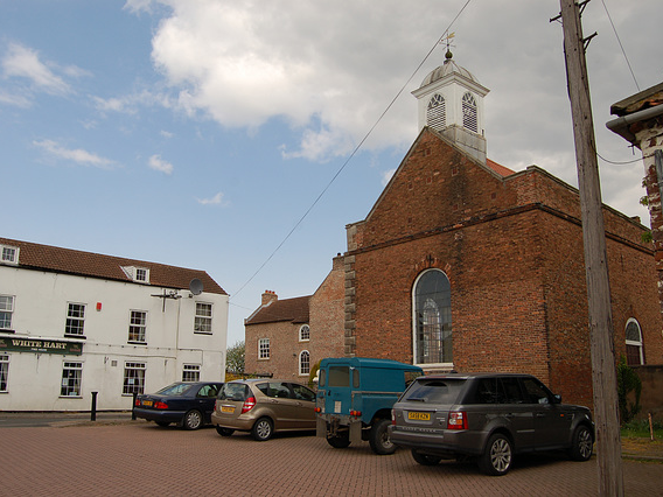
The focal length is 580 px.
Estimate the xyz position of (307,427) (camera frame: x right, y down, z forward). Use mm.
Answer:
(-636, 4763, 15326)

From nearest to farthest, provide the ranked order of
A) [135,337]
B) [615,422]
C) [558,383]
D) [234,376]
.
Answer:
[615,422] < [558,383] < [135,337] < [234,376]

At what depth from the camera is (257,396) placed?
573 inches

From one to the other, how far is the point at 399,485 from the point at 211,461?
13.3ft

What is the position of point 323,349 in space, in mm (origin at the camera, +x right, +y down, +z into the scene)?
(-476, 6336, 36186)

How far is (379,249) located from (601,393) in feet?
47.5

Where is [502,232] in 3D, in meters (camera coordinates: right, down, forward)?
(5.00, -0.46, 16.90)

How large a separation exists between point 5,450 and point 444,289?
1268cm

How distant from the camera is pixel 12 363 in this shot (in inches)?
952

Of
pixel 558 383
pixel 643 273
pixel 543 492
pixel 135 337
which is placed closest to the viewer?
pixel 543 492

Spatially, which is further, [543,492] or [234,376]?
[234,376]

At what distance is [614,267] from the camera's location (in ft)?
62.4

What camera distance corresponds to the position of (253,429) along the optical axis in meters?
14.3

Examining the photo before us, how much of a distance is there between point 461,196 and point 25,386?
19.7 meters

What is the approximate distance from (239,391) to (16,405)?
14593 millimetres

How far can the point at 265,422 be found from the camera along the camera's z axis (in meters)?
14.5

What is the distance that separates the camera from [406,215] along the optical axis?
792 inches

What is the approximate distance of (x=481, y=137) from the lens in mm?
22148

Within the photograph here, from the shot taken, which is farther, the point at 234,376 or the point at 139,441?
the point at 234,376

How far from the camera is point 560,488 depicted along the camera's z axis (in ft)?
28.3

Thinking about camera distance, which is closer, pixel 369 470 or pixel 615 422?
pixel 615 422

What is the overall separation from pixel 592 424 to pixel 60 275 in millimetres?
23011

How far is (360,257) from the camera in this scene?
2174 centimetres
